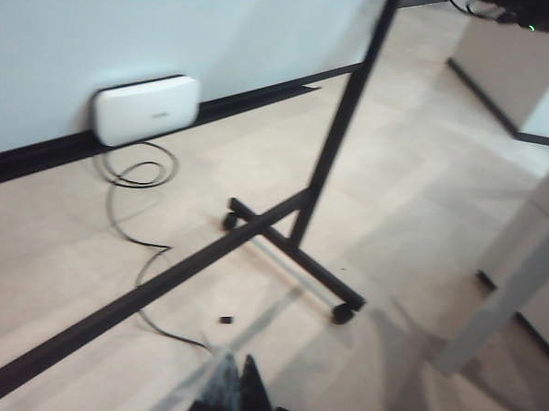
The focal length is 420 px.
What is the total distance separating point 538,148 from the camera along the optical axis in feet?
8.09

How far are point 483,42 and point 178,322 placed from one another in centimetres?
276.6

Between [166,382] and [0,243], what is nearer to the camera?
[166,382]

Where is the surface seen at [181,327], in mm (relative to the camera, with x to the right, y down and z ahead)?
(-235, 308, 1067)

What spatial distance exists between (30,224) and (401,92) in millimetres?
2230

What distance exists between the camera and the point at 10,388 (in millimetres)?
611

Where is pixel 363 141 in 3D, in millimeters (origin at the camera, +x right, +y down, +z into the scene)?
(440, -315, 2063)

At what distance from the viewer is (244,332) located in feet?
3.60

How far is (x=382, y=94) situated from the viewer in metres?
2.57

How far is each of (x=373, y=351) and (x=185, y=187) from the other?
0.82 metres

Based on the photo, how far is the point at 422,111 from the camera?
2.51 m

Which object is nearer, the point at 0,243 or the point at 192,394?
the point at 192,394

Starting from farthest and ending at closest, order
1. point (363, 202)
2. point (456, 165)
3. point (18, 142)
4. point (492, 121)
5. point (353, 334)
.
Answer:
point (492, 121) > point (456, 165) > point (363, 202) > point (353, 334) > point (18, 142)

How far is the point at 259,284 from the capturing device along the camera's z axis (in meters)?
1.23

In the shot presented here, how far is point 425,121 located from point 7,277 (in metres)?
2.14

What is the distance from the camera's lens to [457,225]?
1679mm

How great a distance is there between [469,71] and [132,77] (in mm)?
2993

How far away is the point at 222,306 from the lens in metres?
1.14

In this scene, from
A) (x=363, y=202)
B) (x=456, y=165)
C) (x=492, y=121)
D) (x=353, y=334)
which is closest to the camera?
(x=353, y=334)

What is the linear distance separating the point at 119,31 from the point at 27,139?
0.452 ft

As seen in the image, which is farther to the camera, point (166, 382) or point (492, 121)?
point (492, 121)

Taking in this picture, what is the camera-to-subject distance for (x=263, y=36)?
582mm

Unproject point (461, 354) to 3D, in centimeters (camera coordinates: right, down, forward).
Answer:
(48.3, 38.4, 108.7)
